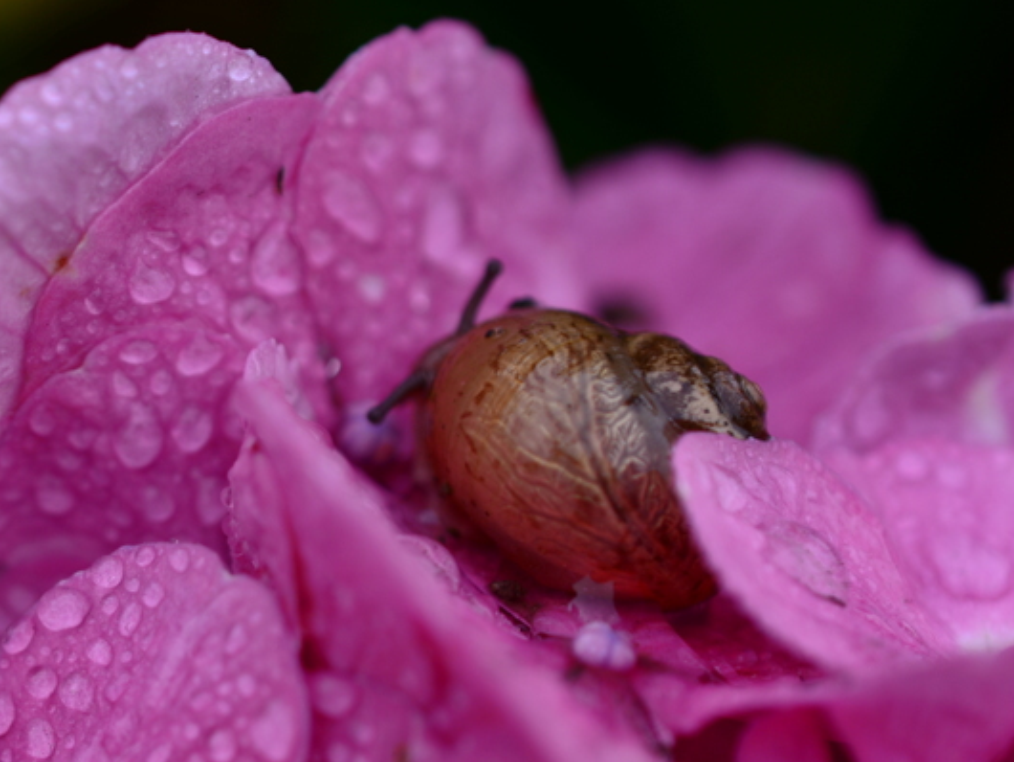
> In the real world, how wide is the brown snail shell?
around 1.3 centimeters
> Give the depth of the pink petal at <414, 697> relative to the camera.
around 8.3 centimeters
> Compute the depth of the pale pink petal at <8, 267> in camera coordinates.
around 8.9 centimeters
> Camera-to-brown snail shell range?
around 8.8 centimeters
